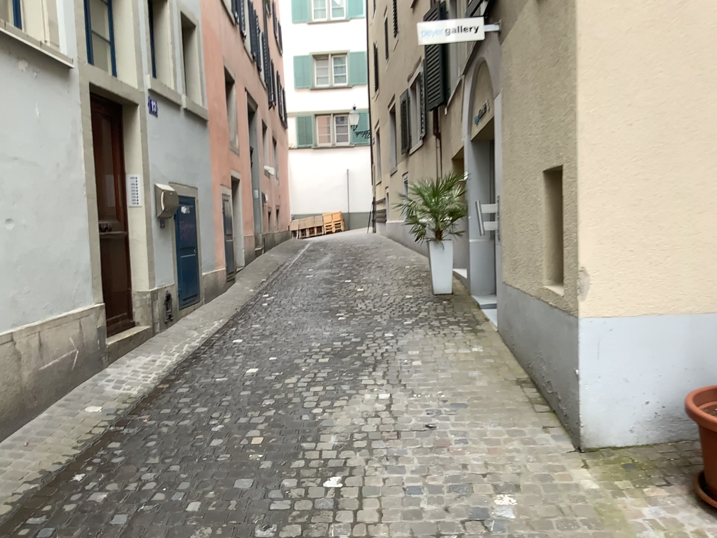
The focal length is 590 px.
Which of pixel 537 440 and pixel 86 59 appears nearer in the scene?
pixel 537 440

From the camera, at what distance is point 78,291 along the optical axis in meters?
4.47

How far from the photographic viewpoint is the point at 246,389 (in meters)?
4.43

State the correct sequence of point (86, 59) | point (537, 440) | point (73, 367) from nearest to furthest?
1. point (537, 440)
2. point (73, 367)
3. point (86, 59)

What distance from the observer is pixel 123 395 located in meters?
4.36

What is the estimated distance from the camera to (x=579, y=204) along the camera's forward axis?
3057 millimetres

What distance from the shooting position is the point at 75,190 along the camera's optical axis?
4.46m

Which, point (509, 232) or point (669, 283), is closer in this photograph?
point (669, 283)

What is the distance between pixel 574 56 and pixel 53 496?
3.42m

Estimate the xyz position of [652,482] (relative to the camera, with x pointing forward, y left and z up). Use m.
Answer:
(2.82, -1.43, -1.01)

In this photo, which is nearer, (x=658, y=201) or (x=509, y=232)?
(x=658, y=201)

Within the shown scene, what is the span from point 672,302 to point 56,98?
416 centimetres

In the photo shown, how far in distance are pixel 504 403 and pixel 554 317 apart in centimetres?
74

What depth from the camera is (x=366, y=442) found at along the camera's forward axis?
339 centimetres

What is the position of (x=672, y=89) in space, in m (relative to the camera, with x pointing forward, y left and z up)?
(3.05, -1.64, 0.92)

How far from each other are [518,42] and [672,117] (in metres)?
1.58

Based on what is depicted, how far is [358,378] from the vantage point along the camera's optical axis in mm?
4531

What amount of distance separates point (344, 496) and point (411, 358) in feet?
7.36

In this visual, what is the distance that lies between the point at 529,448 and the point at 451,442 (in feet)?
1.39

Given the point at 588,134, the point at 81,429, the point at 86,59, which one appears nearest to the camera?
the point at 588,134

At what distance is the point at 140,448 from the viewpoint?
346cm

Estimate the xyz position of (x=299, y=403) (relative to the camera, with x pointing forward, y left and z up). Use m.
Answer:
(4.07, 0.36, -0.92)

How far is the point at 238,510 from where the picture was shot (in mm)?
2742
